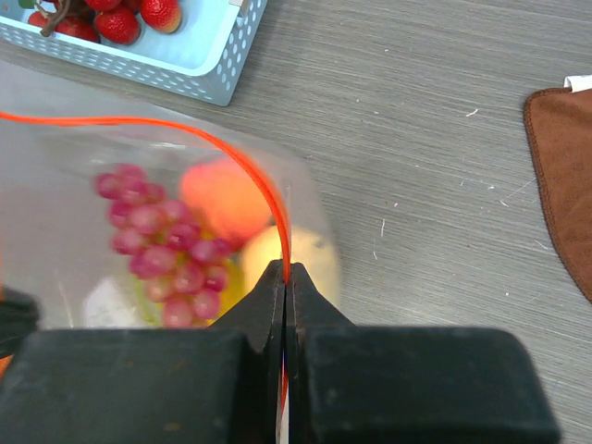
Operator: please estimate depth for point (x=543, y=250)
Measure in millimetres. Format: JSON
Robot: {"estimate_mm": 320}
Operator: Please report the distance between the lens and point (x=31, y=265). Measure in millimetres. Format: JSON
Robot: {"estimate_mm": 370}
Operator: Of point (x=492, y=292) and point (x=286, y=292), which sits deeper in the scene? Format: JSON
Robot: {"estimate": "point (x=492, y=292)"}
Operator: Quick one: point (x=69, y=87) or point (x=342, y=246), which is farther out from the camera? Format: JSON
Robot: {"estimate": "point (x=69, y=87)"}
